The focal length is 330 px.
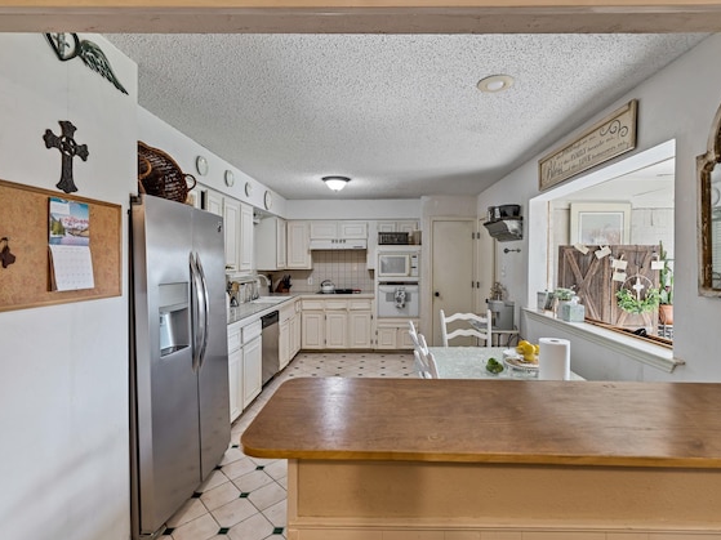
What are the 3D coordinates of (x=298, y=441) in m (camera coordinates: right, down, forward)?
(-0.13, 0.38, 0.75)

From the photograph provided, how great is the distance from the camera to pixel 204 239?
6.88 feet

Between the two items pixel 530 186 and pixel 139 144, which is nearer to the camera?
pixel 139 144

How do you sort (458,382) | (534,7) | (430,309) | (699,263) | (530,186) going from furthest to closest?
(430,309), (530,186), (699,263), (458,382), (534,7)

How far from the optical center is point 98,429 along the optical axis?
4.80 ft

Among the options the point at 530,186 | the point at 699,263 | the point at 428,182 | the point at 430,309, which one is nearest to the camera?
the point at 699,263

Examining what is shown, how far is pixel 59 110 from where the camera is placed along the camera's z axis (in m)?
1.32

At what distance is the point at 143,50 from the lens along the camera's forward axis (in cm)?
161

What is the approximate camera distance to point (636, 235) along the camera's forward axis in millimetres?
3259

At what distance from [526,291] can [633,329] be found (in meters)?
0.92

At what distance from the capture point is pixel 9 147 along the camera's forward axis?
114cm

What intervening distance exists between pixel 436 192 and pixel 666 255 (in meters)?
2.68

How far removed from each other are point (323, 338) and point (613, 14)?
4.73 metres

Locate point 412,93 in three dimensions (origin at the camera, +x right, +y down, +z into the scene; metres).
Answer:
(0.31, -1.03, 1.92)

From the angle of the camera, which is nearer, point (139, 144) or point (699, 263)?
point (699, 263)

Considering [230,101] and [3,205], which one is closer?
[3,205]

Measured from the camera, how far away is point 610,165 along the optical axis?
6.33 ft

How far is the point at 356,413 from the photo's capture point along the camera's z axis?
2.85 feet

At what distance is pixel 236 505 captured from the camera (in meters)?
1.96

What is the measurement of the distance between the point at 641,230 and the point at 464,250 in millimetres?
2072

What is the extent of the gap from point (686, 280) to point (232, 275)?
3504mm

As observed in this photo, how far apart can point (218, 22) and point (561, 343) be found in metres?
1.75

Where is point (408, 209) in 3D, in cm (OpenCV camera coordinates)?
(76, -94, 515)
